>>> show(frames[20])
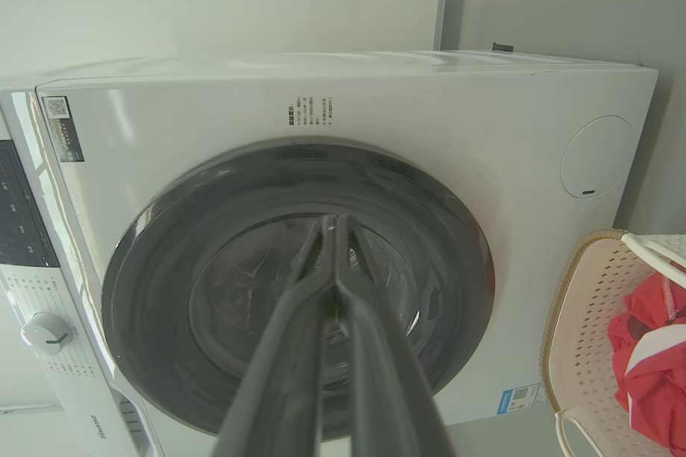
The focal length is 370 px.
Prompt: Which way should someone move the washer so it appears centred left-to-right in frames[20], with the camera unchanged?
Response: Right

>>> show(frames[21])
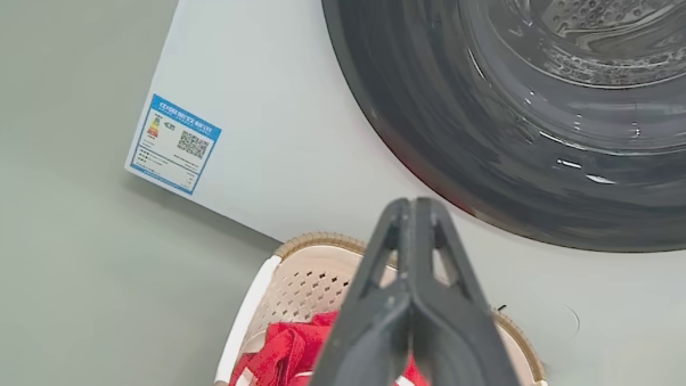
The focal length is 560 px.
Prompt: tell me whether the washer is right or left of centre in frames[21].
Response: Right

